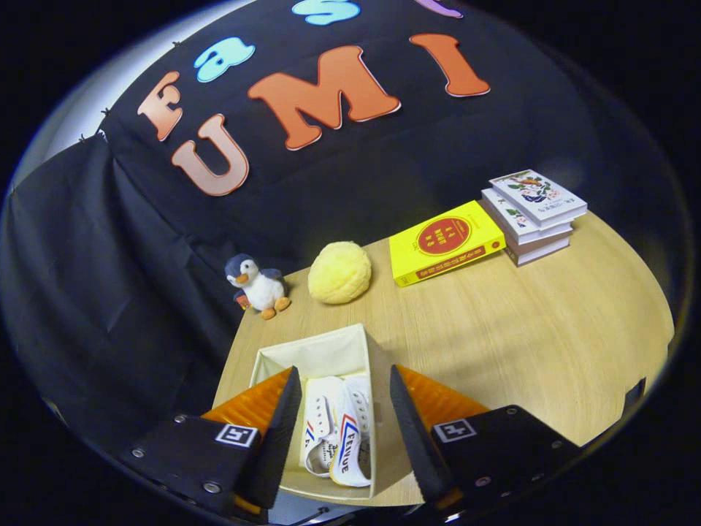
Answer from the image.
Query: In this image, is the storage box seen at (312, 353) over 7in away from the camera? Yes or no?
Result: Yes
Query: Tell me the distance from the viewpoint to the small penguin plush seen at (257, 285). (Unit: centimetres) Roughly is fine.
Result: 65cm
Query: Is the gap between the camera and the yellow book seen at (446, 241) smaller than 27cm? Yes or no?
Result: No
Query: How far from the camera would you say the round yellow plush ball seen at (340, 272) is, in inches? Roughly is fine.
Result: 21in
